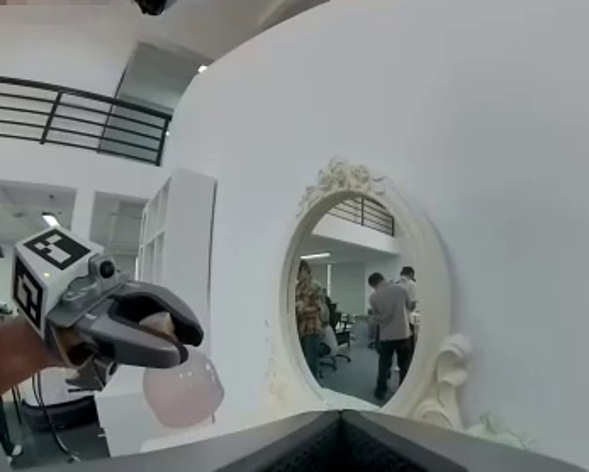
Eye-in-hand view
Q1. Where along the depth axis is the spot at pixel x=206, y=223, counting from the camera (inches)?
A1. Approx. 58.3 in

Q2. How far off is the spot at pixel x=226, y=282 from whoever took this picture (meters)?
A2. Approx. 1.230 m

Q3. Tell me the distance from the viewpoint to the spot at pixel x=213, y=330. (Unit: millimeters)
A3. Approx. 1311 mm

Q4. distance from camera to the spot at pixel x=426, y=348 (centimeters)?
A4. Approx. 41.0 cm

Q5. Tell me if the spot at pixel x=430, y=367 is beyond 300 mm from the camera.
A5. Yes

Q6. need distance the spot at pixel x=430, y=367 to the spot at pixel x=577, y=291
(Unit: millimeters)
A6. Approx. 303 mm

